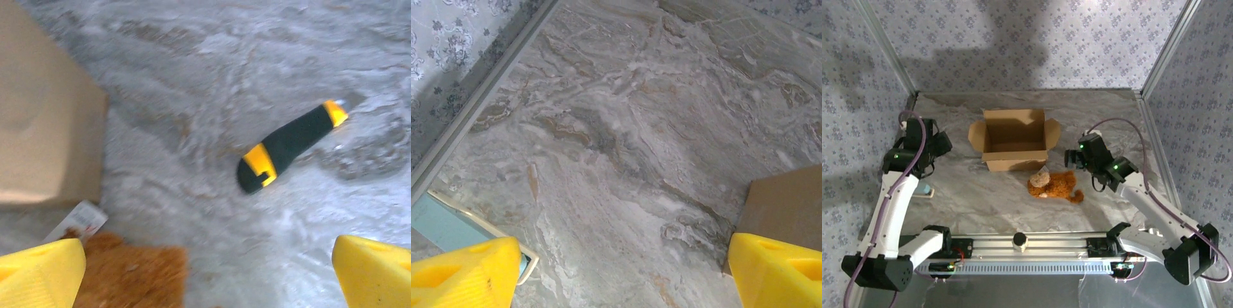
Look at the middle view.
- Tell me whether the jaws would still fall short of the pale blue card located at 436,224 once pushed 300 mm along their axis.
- no
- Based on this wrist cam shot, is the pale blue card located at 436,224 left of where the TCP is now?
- yes
